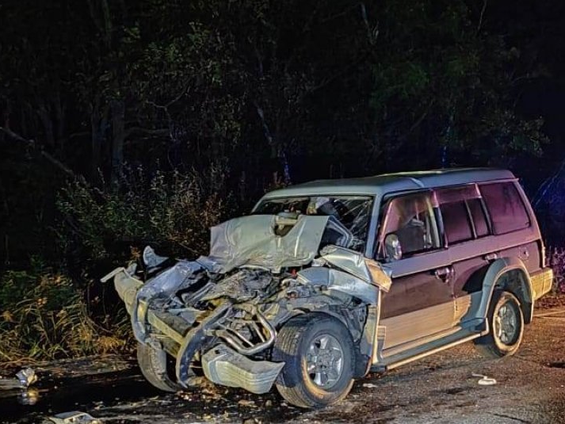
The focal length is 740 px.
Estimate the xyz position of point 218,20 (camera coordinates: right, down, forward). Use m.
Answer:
(-1.18, -3.52, 13.68)

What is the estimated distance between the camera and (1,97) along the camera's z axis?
1567cm

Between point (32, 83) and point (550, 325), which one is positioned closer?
point (550, 325)

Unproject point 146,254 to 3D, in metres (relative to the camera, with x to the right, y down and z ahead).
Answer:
(-1.36, 0.43, 7.44)

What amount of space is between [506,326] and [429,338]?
1.30 m

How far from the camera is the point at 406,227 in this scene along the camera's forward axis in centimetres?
701

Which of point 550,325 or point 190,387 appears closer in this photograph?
point 190,387

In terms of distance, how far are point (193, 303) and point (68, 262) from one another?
16.4ft

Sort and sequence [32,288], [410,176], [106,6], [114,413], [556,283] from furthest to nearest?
[106,6] → [556,283] → [32,288] → [410,176] → [114,413]

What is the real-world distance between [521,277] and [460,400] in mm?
2137

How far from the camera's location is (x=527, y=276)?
7.94 meters

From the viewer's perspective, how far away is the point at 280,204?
26.0 ft

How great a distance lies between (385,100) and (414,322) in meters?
9.55

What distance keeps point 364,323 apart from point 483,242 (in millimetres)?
1918

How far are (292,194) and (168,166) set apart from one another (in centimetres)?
888

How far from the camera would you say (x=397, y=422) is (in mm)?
5792

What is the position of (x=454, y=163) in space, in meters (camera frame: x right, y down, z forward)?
(3.94, -1.11, 17.11)

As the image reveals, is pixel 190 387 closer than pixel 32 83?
Yes

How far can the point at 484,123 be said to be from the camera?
636 inches

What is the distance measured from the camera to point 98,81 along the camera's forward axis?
46.9ft

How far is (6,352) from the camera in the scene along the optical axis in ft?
26.5

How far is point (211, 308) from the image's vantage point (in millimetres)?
6550

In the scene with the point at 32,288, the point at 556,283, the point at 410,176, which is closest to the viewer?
the point at 410,176
